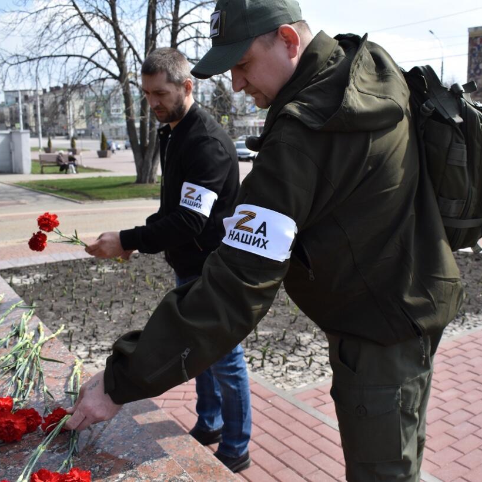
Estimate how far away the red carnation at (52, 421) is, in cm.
212.7
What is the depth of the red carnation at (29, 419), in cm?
223.4
